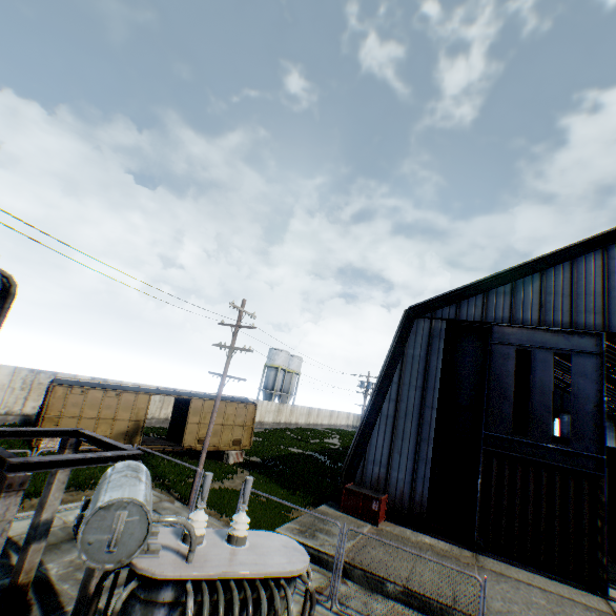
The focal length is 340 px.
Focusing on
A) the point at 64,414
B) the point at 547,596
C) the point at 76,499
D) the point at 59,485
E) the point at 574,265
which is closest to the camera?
the point at 59,485

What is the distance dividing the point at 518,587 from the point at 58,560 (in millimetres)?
15035

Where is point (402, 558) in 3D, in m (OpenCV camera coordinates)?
(3.53, 9.35, 12.45)

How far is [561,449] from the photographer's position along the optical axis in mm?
14653

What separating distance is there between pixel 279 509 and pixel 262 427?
31.4 metres

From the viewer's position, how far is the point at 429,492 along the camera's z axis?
638 inches

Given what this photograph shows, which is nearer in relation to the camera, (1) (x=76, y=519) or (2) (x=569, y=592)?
(1) (x=76, y=519)

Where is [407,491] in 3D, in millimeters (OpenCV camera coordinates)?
(5009, 9219, 16754)

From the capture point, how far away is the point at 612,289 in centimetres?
1582

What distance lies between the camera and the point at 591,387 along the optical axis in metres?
14.9

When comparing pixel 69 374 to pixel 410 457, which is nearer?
pixel 410 457

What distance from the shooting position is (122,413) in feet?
66.2

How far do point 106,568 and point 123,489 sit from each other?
842 mm

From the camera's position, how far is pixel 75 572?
8817 millimetres

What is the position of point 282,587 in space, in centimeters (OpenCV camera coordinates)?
(-39, 435, 523)

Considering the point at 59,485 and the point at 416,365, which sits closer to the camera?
the point at 59,485

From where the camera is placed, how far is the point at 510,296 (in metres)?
17.6

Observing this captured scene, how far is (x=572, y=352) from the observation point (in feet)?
51.1

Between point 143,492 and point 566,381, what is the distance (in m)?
60.2

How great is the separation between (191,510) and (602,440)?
17.0 meters

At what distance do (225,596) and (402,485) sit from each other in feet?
46.9

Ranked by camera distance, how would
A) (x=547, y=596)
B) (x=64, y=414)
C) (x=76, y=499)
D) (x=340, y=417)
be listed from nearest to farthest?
1. (x=547, y=596)
2. (x=76, y=499)
3. (x=64, y=414)
4. (x=340, y=417)

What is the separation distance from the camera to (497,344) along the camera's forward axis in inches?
669
